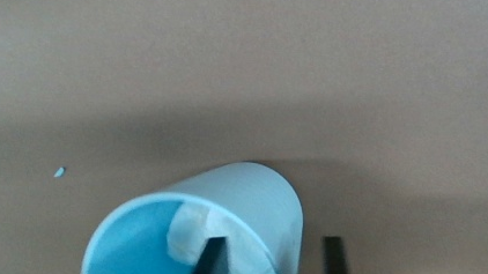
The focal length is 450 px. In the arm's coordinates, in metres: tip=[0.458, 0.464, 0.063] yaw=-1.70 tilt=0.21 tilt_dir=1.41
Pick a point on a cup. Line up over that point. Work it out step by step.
Cup: pixel (128, 264)
Spot straight below the gripper: (289, 233)
Gap right in the picture ≈ -0.057 m
Gap up in the picture ≈ -0.005 m
Picture right, in the arm's axes = (cos(yaw), sin(yaw)) = (cos(-1.70), sin(-1.70)) = (-0.129, -0.992)
Picture up, in the arm's axes = (-sin(yaw), cos(yaw)) = (0.992, -0.129)
Move = gap right × picture right + gap up × picture up = -0.057 × (-0.129, -0.992) + (-0.005) × (0.992, -0.129) = (0.002, 0.057) m
Goal = tip + move = (0.458, 0.464) + (0.002, 0.057) = (0.460, 0.521) m
Distance to move = √(0.002² + 0.057²) = 0.057 m
Lined up to begin with (within 0.02 m)? 0.057 ≥ 0.02, so no
